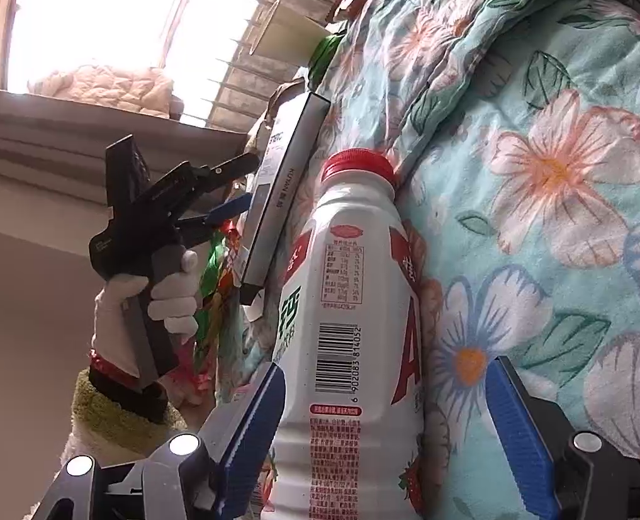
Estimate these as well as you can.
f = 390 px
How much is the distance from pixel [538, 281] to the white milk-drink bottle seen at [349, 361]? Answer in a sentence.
The distance from pixel [538, 281] to the white milk-drink bottle seen at [349, 361] is 7.5 centimetres.
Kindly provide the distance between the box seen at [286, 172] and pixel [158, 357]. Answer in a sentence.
Measured in 3D, the distance from the box seen at [286, 172] to pixel [158, 357] is 20.5 centimetres.
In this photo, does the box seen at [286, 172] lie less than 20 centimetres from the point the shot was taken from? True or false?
False
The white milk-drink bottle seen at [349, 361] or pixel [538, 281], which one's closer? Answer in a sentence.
Between pixel [538, 281] and the white milk-drink bottle seen at [349, 361], the one that comes first in depth is pixel [538, 281].
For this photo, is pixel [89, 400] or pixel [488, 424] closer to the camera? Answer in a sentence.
Of the two, pixel [89, 400] and pixel [488, 424], the one nearest the camera is pixel [488, 424].
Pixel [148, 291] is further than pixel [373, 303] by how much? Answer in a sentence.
With pixel [373, 303] set to zero depth, pixel [148, 291] sits at 17.6 centimetres.
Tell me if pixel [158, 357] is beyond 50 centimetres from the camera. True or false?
False
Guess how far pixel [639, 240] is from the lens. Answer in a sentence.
From the lens, pixel [639, 240] is about 8.1 centimetres away.
